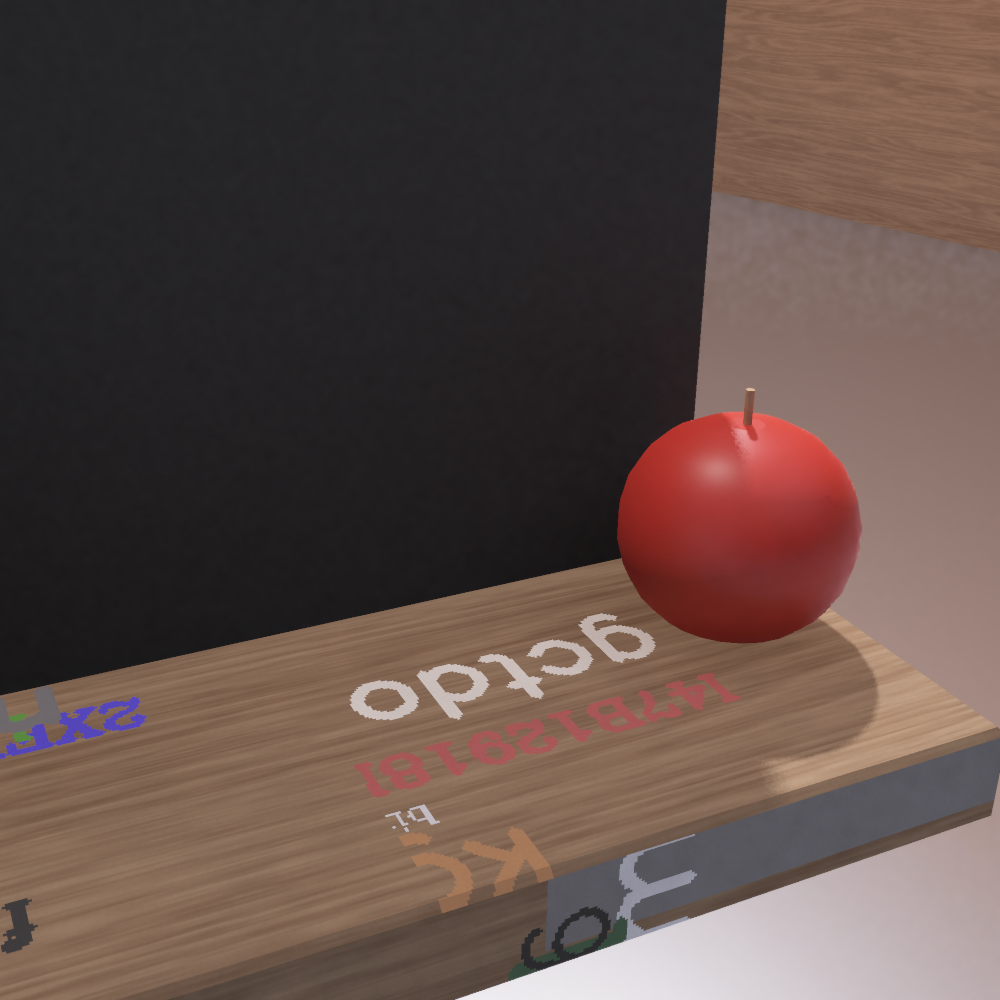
Does the spot at pixel (480, 365) sit beyond the 8in mark from the camera? Return a boolean. True
I wonder if the spot at pixel (779, 408) is further away from the camera than the spot at pixel (621, 570). Return a boolean. True
Does the spot at pixel (246, 557) lie beyond 37in of the camera? Return a boolean. False
Can you tell me whether the spot at pixel (706, 402) or the spot at pixel (698, 540) is closer to the camera? The spot at pixel (698, 540)
Guess how far the spot at pixel (129, 481) is from the lens. Report lengths in inches. Approx. 14.0in
How far off is the spot at pixel (246, 557) from the spot at pixel (621, 570) in inches? Approx. 4.9in
